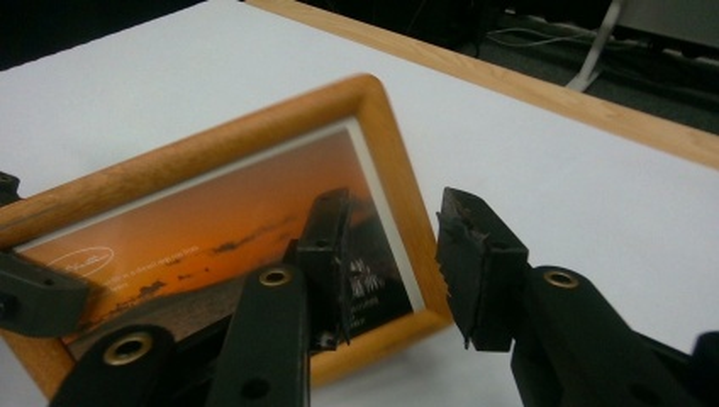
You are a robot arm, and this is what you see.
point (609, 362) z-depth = 5.0 cm
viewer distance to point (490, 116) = 34.6 cm
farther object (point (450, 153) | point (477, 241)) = Point (450, 153)
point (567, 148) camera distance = 31.2 cm
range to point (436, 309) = 17.2 cm
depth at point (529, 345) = 7.0 cm
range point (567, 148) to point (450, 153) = 10.0 cm
